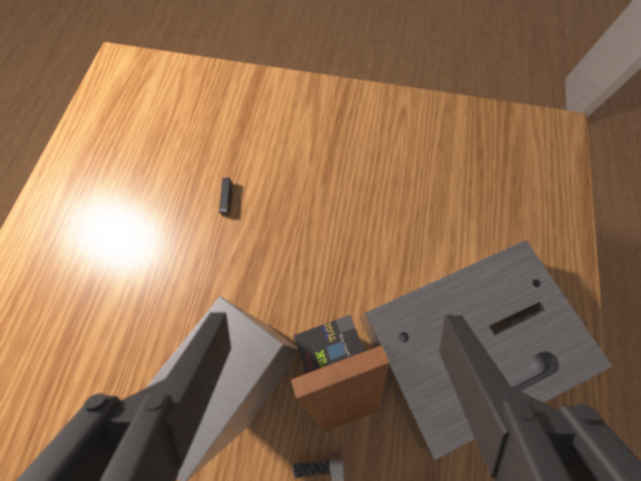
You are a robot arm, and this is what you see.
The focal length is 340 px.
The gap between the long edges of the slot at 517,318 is 0.5 inches.
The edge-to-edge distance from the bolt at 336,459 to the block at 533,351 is 3.3 inches.
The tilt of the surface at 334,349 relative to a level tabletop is 0°.
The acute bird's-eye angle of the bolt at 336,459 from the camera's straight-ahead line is 87°.
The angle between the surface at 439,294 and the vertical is 90°.
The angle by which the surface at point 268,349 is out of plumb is 90°.
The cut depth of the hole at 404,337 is 0.8 inches.
